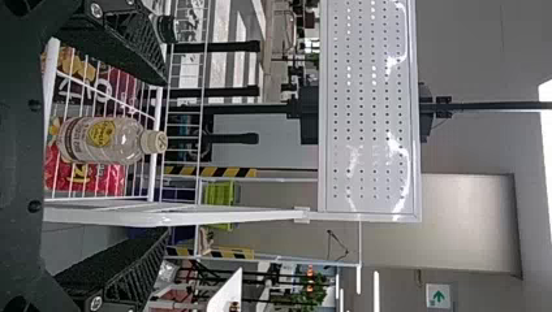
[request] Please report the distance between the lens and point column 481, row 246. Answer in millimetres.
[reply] Close to 1980 millimetres.
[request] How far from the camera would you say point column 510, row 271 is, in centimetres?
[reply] Close to 193.6 centimetres.
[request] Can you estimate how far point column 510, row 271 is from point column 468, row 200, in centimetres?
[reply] Close to 53.3 centimetres.
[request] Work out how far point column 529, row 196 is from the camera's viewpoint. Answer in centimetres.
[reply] Point column 529, row 196 sits about 189.4 centimetres away.
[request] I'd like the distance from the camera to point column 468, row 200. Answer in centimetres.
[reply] Maybe 203.4 centimetres.
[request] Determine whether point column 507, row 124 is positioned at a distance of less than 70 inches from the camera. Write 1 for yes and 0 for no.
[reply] 0
